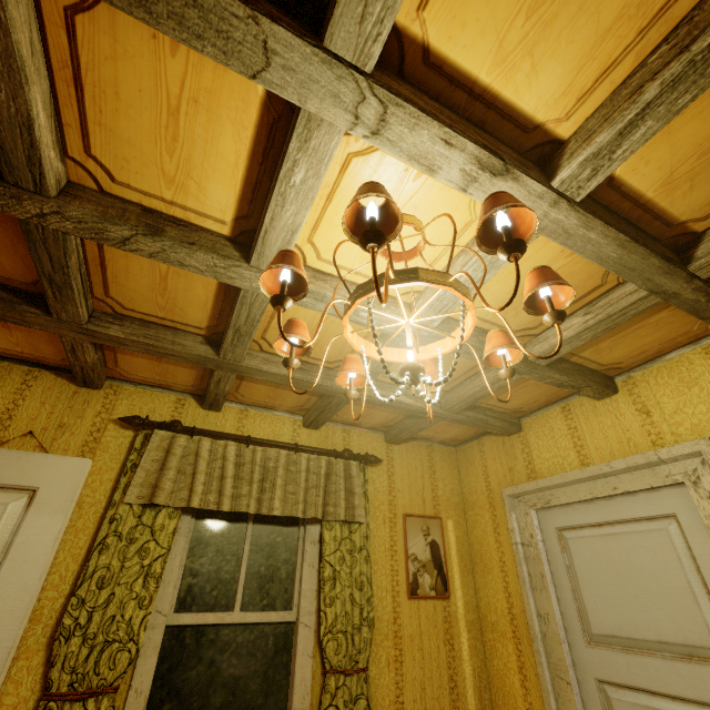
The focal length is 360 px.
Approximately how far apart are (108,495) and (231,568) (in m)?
0.97

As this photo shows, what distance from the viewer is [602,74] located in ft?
3.45

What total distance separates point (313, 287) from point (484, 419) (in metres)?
2.04

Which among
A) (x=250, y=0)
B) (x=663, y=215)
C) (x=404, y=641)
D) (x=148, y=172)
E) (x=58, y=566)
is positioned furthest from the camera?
(x=404, y=641)

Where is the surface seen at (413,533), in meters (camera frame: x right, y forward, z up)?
(0.52, 3.15, -1.58)

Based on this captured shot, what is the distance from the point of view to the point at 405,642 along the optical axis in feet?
8.87

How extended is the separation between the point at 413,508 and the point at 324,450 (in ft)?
3.40

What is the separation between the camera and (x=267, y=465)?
2.72m

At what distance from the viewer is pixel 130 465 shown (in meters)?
2.37

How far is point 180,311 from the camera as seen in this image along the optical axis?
2.00 m

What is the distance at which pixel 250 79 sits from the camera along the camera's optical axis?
97 cm

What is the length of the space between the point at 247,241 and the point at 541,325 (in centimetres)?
168

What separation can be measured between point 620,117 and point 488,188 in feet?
1.28

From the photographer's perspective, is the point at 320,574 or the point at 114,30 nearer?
the point at 114,30

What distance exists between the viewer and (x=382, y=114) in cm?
104

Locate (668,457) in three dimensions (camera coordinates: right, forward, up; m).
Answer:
(1.87, 2.12, -0.61)

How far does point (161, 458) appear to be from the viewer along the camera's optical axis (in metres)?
2.40

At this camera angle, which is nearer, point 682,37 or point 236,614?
point 682,37

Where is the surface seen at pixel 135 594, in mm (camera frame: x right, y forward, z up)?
(-1272, 2061, -1388)

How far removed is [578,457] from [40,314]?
3547mm

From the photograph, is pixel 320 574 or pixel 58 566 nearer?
pixel 58 566

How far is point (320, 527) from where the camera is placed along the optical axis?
2.80 metres

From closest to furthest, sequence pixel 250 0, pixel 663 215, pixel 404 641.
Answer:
pixel 250 0, pixel 663 215, pixel 404 641
